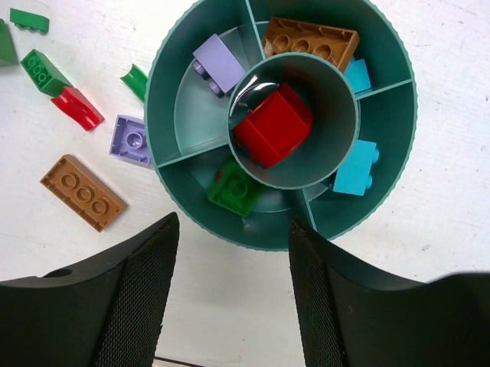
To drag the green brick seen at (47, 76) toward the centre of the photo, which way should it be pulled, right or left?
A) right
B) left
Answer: A
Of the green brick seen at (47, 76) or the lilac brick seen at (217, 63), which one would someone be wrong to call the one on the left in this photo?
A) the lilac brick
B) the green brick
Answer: A
